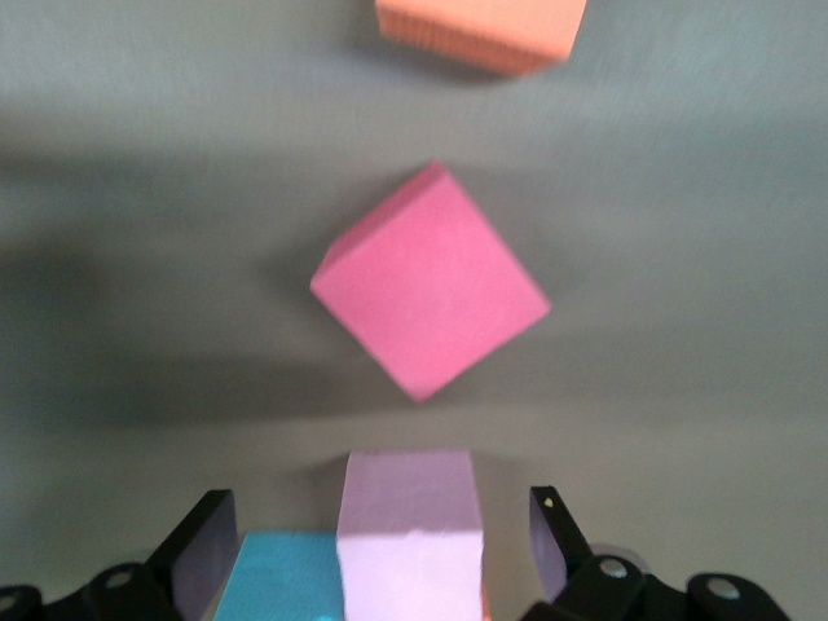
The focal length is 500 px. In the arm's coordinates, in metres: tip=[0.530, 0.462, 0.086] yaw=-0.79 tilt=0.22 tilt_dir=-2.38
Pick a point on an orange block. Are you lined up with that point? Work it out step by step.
Orange block: pixel (512, 38)
Where the gripper would land: (393, 374)
Error right in the image ≈ 0.042 m
Error up in the image ≈ 0.138 m
Image right, in the arm's axes = (cos(yaw), sin(yaw)) = (cos(-0.79), sin(-0.79)) = (0.704, -0.710)
Image up, in the arm's axes = (-sin(yaw), cos(yaw)) = (0.710, 0.704)
Move = error right * image right + error up * image up = 0.042 * (0.704, -0.710) + 0.138 * (0.710, 0.704) = (0.128, 0.067) m
Goal = tip + move = (0.530, 0.462) + (0.128, 0.067) = (0.658, 0.529) m
Length of the move = sqrt(0.128^2 + 0.067^2) = 0.144 m
Lined up (within 0.02 m)? 0.144 >= 0.02, so no
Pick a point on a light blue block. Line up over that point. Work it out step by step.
Light blue block: pixel (286, 578)
Where the gripper would land: (393, 374)
Error right in the image ≈ -0.054 m
Error up in the image ≈ -0.096 m
Image right, in the arm's axes = (cos(yaw), sin(yaw)) = (cos(-0.79), sin(-0.79)) = (0.704, -0.710)
Image up, in the arm's axes = (-sin(yaw), cos(yaw)) = (0.710, 0.704)
Move = error right * image right + error up * image up = -0.054 * (0.704, -0.710) + (-0.096) * (0.710, 0.704) = (-0.106, -0.029) m
Goal = tip + move = (0.530, 0.462) + (-0.106, -0.029) = (0.424, 0.433) m
Length of the move = sqrt((-0.106)^2 + (-0.029)^2) = 0.110 m
Lined up already (within 0.02 m)? 0.110 >= 0.02, so no
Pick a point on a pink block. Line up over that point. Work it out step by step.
Pink block: pixel (423, 281)
Where the gripper would land: (393, 374)
Error right in the image ≈ 0.015 m
Error up in the image ≈ 0.064 m
Image right, in the arm's axes = (cos(yaw), sin(yaw)) = (cos(-0.79), sin(-0.79)) = (0.704, -0.710)
Image up, in the arm's axes = (-sin(yaw), cos(yaw)) = (0.710, 0.704)
Move = error right * image right + error up * image up = 0.015 * (0.704, -0.710) + 0.064 * (0.710, 0.704) = (0.056, 0.034) m
Goal = tip + move = (0.530, 0.462) + (0.056, 0.034) = (0.586, 0.496) m
Length of the move = sqrt(0.056^2 + 0.034^2) = 0.066 m
Lined up already (within 0.02 m)? 0.066 >= 0.02, so no
